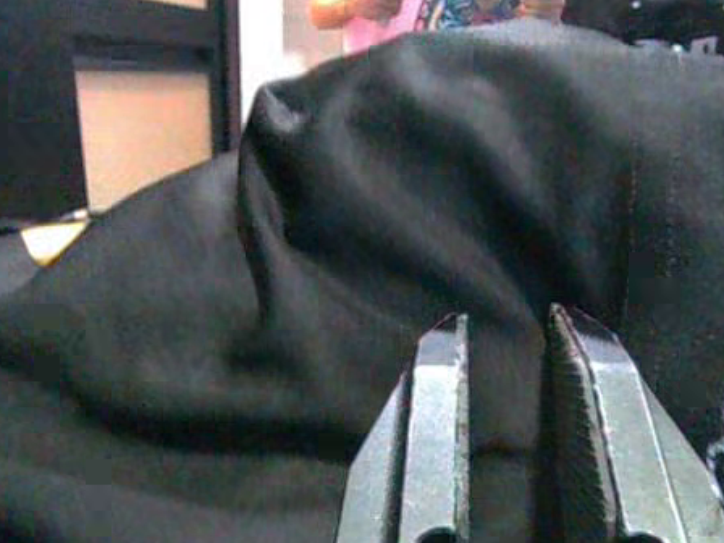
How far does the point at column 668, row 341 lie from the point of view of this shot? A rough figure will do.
about 0.10 m
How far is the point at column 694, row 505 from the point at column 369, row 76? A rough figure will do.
about 0.10 m
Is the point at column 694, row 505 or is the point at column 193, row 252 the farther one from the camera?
the point at column 193, row 252
